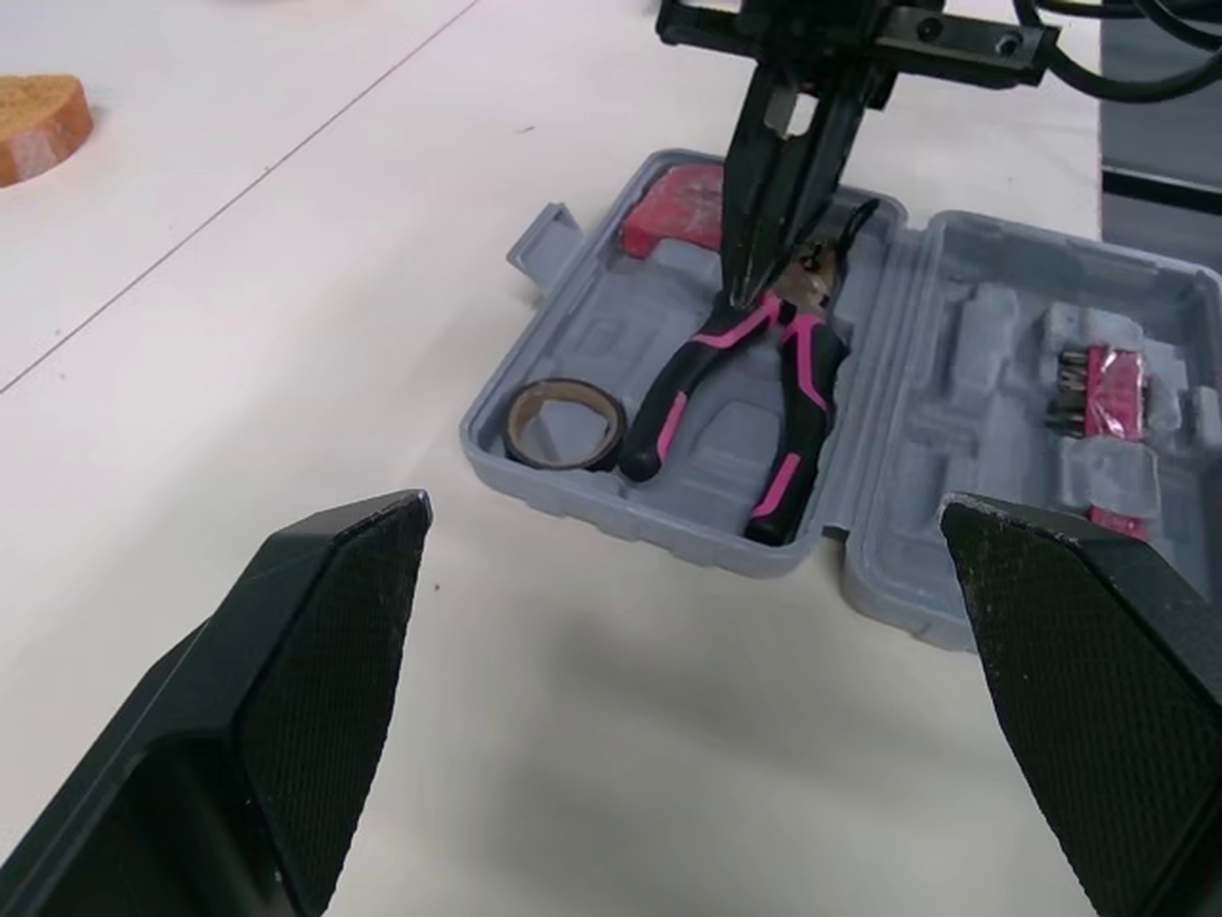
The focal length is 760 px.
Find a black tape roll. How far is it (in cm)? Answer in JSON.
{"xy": [531, 396], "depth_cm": 26.4}
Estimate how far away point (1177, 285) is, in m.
0.301
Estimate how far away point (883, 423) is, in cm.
25.7
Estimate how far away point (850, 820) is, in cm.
19.3
